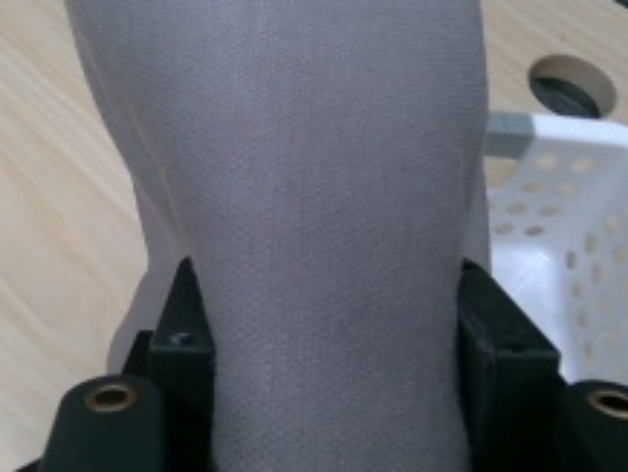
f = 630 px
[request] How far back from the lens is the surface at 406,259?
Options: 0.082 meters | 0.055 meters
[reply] 0.082 meters
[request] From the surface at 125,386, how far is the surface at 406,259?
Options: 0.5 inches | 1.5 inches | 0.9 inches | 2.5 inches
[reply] 1.5 inches
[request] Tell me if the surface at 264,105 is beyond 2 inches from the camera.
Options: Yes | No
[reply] Yes
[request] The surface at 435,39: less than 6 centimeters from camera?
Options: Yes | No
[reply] No
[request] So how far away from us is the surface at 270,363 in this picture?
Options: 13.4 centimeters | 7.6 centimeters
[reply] 7.6 centimeters
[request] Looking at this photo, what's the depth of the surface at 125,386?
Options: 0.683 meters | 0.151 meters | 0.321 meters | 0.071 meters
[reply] 0.071 meters
